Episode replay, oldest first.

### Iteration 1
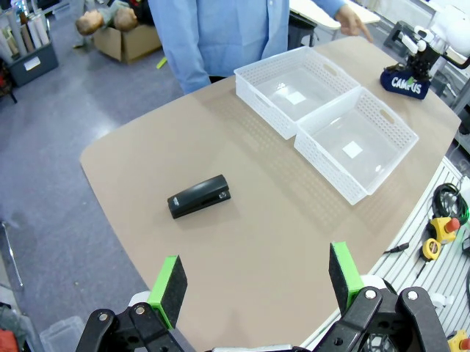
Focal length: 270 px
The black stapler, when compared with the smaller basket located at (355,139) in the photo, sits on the left.
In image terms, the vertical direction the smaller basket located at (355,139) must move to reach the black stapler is down.

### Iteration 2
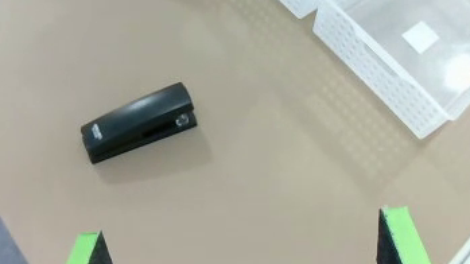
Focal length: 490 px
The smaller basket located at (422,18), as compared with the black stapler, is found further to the right in the image.
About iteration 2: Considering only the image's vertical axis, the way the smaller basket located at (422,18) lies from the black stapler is up.
